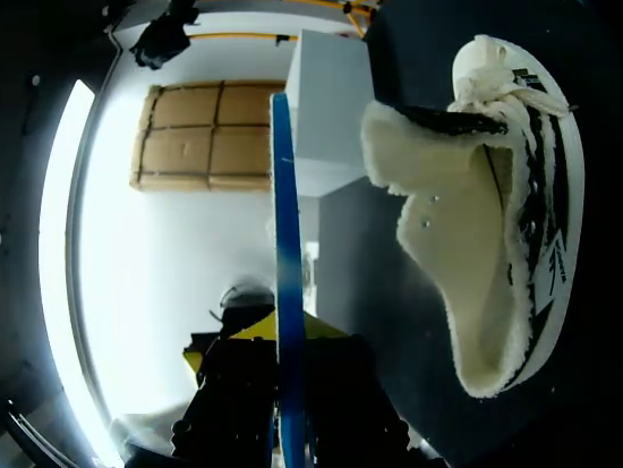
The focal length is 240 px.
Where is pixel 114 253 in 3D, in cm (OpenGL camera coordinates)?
(-141.2, -15.0, -130.7)

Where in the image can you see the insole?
(287,301)

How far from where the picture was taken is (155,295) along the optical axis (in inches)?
54.19

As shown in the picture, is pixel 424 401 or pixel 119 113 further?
pixel 119 113

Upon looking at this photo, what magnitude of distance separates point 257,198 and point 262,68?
1.055 meters

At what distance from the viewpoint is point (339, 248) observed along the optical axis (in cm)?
56.8

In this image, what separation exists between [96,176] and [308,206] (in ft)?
5.534

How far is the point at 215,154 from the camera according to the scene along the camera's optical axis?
4.566ft

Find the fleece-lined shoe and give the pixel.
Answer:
(496, 211)

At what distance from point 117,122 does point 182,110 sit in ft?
2.147

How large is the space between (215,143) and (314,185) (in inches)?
44.74

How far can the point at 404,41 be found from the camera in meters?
0.255

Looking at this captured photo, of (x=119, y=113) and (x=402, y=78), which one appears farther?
(x=119, y=113)

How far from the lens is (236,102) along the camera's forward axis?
4.626 feet

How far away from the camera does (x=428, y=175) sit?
125 mm

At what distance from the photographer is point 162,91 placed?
1.317 meters

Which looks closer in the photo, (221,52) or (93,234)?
(93,234)

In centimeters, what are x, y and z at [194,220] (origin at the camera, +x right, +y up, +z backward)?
(-77.2, 8.8, -145.5)

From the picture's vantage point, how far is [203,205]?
1.467 metres
